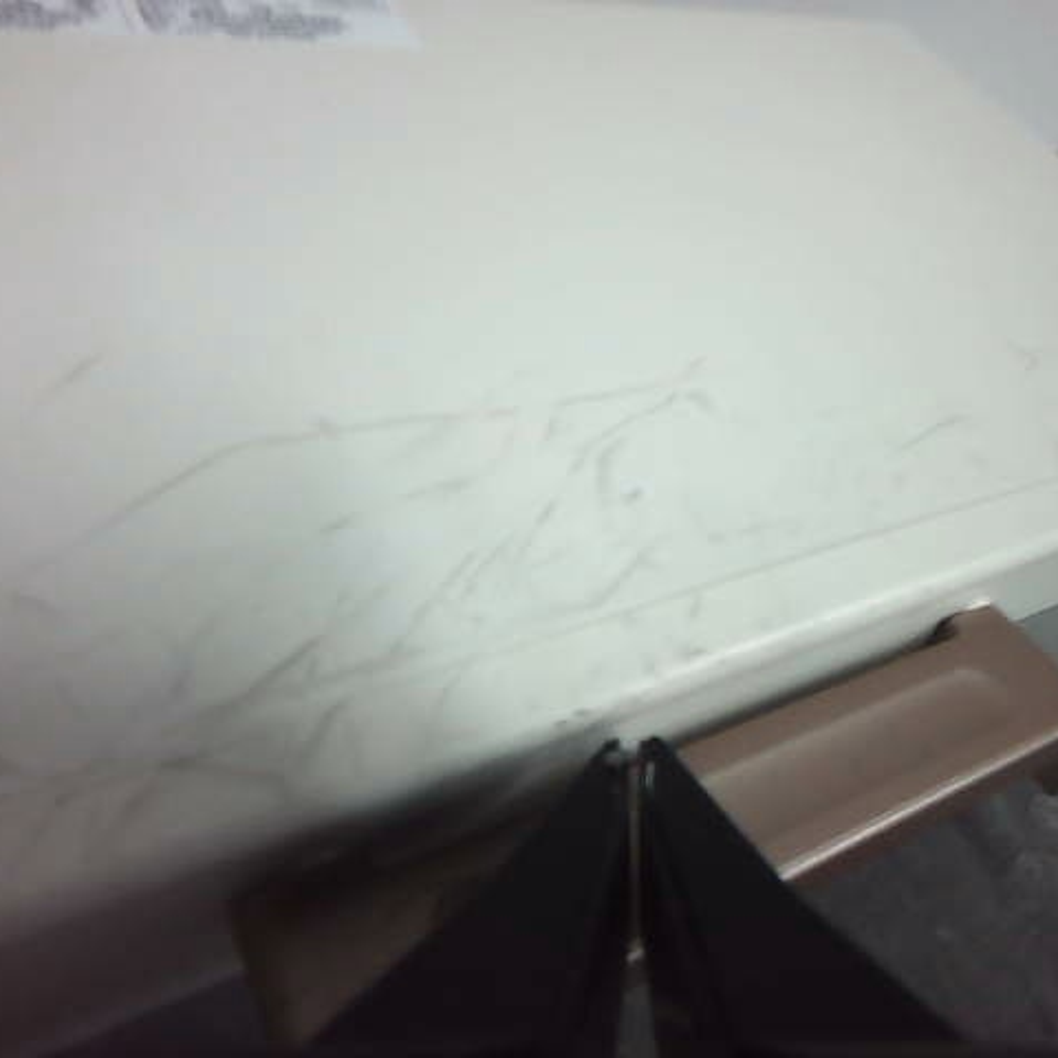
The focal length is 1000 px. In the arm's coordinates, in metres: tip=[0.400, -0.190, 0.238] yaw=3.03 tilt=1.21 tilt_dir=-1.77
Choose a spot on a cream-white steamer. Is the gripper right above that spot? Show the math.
Cream-white steamer: at (490, 397)
Spot straight below the gripper: (643, 772)
Offset right in the image ≈ -0.026 m
Offset up in the image ≈ 0.062 m
Image right, in the arm's axes = (cos(yaw), sin(yaw)) = (cos(3.03), sin(3.03)) = (-0.994, 0.111)
Image up, in the arm's axes = (-sin(yaw), cos(yaw)) = (-0.111, -0.994)
Move = offset right × image right + offset up × image up = -0.026 × (-0.994, 0.111) + 0.062 × (-0.111, -0.994) = (0.019, -0.065) m
Goal = tip + move = (0.400, -0.190) + (0.019, -0.065) = (0.419, -0.255) m
Length of the move = √(0.019² + (-0.065)²) = 0.068 m
Lined up (within 0.02 m)? 0.068 ≥ 0.02, so no
